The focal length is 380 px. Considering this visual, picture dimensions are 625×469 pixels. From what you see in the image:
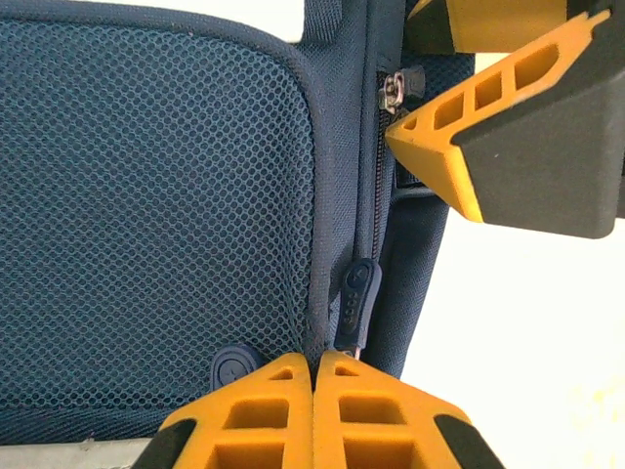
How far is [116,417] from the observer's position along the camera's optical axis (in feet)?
0.375

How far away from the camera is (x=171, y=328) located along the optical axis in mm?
116

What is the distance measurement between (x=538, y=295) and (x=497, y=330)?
3.9 cm

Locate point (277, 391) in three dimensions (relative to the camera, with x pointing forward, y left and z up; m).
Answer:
(0.072, 0.006, -0.030)

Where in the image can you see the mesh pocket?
(156, 195)

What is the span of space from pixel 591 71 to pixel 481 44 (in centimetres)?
9.1

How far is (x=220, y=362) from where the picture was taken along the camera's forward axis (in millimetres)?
111

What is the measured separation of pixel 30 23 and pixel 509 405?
0.316 m

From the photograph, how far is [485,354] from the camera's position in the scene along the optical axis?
247 mm

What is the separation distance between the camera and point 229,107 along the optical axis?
4.42 inches

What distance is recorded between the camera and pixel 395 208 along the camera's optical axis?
0.549 feet

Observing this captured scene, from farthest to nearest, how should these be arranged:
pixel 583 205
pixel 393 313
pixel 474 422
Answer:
pixel 474 422
pixel 393 313
pixel 583 205

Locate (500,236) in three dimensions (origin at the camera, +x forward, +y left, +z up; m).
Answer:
(0.241, -0.122, -0.003)

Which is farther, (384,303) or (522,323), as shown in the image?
(522,323)

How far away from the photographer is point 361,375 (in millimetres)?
77

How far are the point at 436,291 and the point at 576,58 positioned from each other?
0.170 m

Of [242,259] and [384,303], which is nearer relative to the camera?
[242,259]

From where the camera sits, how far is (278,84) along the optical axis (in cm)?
11.0
